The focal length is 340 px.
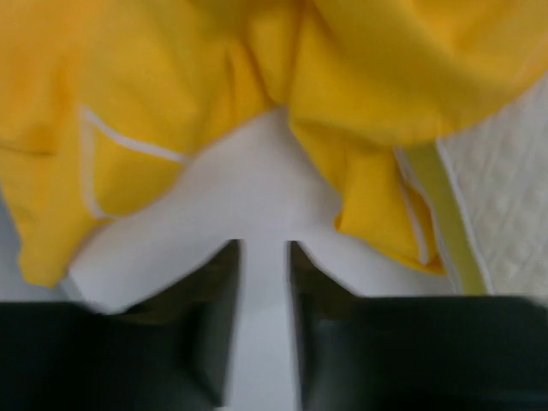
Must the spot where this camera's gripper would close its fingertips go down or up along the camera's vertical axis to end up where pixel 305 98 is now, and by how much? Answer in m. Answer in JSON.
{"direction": "up", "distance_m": 0.077}

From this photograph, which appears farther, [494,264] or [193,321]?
[494,264]

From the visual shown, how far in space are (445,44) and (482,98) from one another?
0.086 feet

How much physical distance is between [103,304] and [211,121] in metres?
0.217

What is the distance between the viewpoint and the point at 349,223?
0.705ft

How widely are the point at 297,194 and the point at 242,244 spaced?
0.065 meters

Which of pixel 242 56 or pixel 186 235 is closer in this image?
pixel 242 56

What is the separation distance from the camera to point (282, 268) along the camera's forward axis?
0.289 metres

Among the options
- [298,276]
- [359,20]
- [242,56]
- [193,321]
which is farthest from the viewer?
[242,56]

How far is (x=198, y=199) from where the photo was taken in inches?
11.23

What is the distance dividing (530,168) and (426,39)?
0.241 ft

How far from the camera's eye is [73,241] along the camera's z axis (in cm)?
26.8

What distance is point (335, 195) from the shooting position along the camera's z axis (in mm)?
269

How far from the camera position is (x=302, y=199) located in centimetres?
27.3

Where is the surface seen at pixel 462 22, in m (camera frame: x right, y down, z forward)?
(0.075, -0.075, 0.133)

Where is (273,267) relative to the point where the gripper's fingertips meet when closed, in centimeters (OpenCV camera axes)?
(0.3, 3.3, 14.1)

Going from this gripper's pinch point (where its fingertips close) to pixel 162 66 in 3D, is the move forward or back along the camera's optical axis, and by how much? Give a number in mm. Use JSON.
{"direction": "forward", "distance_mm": 32}

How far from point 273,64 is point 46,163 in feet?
0.679

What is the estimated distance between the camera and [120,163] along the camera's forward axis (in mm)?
209

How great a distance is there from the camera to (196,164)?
0.914ft

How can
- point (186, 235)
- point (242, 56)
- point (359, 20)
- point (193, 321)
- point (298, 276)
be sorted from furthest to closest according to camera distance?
point (186, 235), point (242, 56), point (359, 20), point (298, 276), point (193, 321)

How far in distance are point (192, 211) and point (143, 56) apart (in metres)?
0.138

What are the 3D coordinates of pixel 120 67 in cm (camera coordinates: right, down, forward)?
(-8.5, -7.8, 18.0)

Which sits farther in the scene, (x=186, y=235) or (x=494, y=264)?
(x=186, y=235)

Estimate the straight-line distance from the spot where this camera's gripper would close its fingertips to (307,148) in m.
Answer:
0.096

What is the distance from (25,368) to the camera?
0.099 ft

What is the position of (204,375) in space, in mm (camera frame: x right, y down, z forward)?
(-17, 39, 78)
